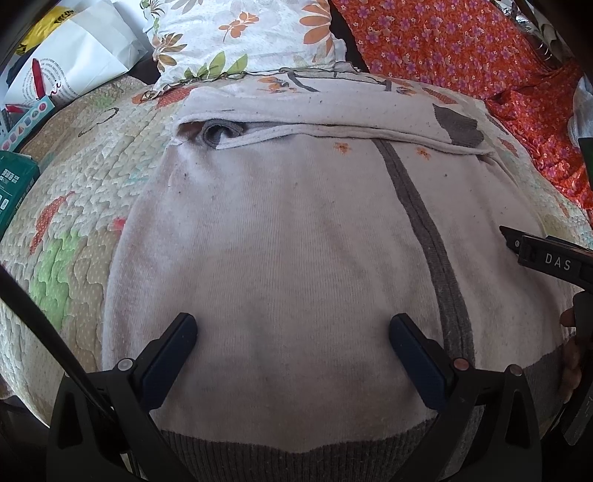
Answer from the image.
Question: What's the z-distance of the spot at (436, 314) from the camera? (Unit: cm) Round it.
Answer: That's 10 cm.

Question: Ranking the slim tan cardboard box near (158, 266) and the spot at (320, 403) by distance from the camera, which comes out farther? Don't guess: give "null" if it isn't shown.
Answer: null

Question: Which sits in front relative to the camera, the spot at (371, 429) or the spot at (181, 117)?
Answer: The spot at (371, 429) is closer.

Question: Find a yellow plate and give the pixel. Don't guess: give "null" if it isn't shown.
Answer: null

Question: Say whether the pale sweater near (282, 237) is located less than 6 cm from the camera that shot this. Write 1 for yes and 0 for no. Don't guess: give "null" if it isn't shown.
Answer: 0

